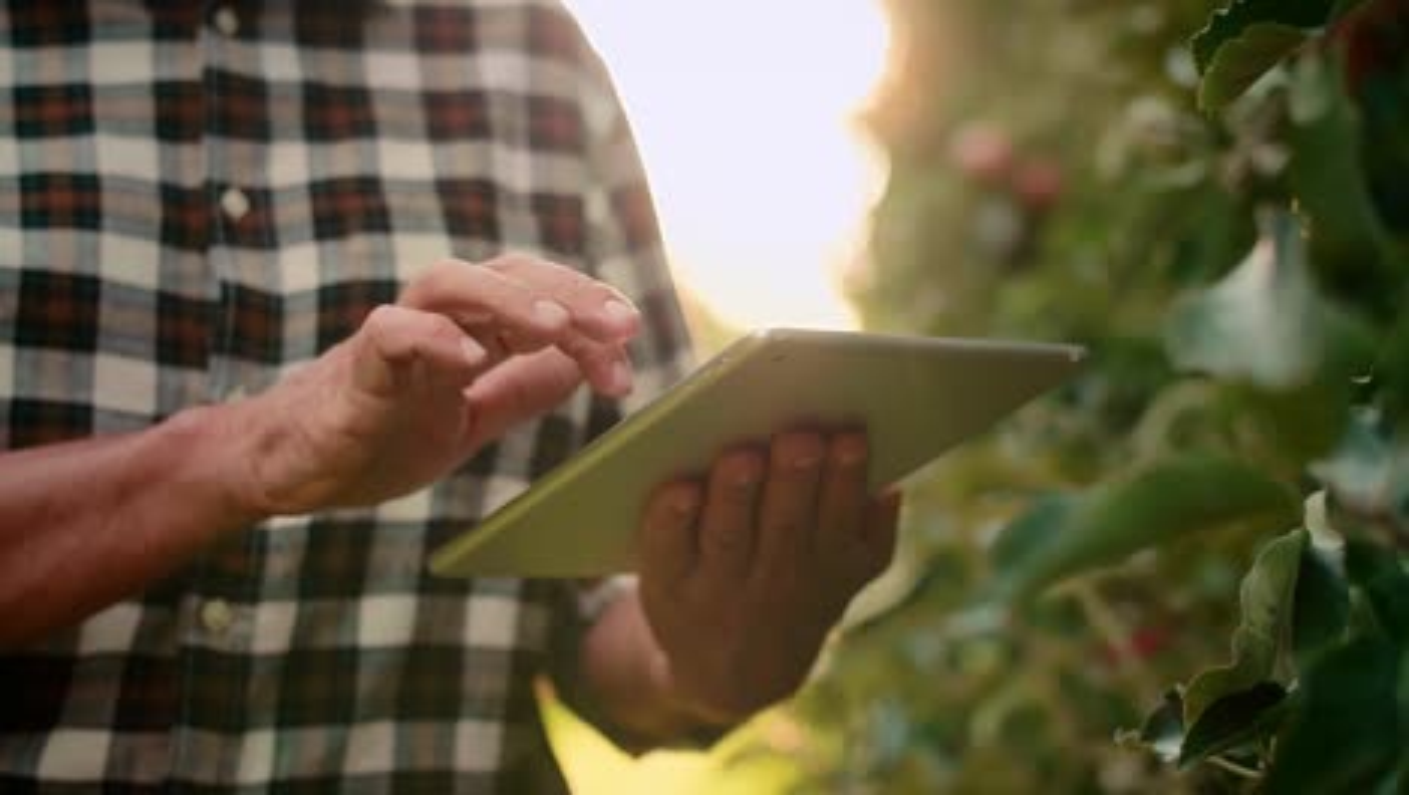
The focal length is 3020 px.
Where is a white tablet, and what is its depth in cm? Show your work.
Pixel: (757, 408)
Edges: (432, 558), (1076, 347)
Size in the image = sqrt((1076 - 432)^2 + (558 - 347)^2) = 678 px
Actual size ≈ 23.5 cm
Distance = focal length * actual size / size in the image = 3020 * 23.5 / 678 = 104.7 cm
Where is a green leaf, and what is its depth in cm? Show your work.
Pixel: (1151, 516)
Edges: (1007, 570), (1281, 483)
Size in the image = sqrt((1281 - 1007)^2 + (570 - 483)^2) = 287 px
Actual size ≈ 9.6 cm
Distance = focal length * actual size / size in the image = 3020 * 9.6 / 287 = 101.0 cm
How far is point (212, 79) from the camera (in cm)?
125.4
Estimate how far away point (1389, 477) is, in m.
0.96
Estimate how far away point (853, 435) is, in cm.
108.3
